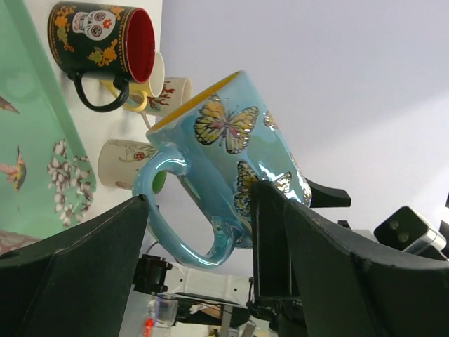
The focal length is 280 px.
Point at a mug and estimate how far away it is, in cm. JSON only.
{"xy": [99, 41], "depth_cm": 35.6}
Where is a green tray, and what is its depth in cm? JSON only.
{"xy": [47, 178], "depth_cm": 39.4}
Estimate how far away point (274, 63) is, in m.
0.785
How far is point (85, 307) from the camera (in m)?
0.085
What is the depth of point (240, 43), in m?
0.781
